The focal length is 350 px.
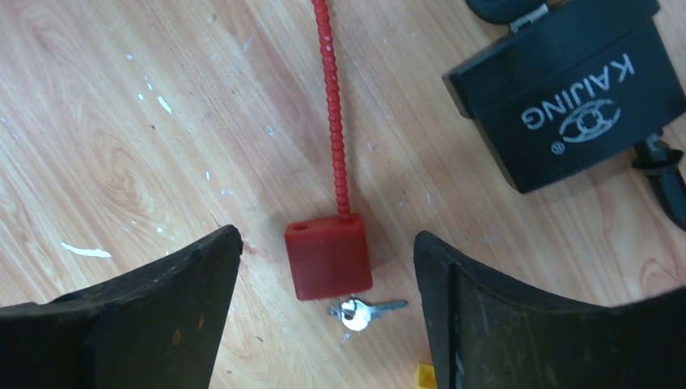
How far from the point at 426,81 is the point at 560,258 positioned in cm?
9.0

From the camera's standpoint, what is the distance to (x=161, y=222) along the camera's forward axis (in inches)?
7.17

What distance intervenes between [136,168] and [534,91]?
0.586ft

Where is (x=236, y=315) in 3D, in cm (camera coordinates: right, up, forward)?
(-5.6, -6.7, 18.8)

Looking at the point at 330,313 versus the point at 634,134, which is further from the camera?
the point at 330,313

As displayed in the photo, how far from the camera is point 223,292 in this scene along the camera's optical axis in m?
0.12

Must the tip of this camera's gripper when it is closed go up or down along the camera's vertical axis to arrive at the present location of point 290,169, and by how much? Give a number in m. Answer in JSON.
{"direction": "up", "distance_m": 0.028}

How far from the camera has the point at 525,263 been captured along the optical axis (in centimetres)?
14.4

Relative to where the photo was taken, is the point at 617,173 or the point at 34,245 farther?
the point at 34,245

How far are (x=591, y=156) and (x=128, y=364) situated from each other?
0.13m

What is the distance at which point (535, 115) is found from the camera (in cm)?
10.4

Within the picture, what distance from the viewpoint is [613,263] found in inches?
5.35

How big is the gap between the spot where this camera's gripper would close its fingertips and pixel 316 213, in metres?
0.01

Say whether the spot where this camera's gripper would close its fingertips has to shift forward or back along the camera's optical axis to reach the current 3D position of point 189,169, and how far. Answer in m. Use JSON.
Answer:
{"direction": "forward", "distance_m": 0.020}

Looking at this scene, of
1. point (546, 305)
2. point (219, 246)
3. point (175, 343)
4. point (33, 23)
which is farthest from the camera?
point (33, 23)

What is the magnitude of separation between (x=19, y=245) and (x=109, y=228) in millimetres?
74

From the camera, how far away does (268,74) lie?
0.15 metres

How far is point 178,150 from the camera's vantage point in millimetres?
168

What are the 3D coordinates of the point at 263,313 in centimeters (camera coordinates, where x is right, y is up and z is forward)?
(-4.0, -6.4, 18.3)

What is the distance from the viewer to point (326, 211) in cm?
15.8

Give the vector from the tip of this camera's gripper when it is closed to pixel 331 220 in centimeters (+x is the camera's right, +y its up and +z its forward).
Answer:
(0.2, 0.6, 0.2)

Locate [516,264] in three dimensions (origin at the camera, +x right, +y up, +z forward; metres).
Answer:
(0.074, -0.030, 0.145)

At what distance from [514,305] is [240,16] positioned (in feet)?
0.47

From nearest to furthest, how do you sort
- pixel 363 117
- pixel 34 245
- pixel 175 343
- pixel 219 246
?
pixel 175 343
pixel 219 246
pixel 363 117
pixel 34 245

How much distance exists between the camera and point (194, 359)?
10.0 cm

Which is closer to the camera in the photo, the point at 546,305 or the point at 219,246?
the point at 546,305
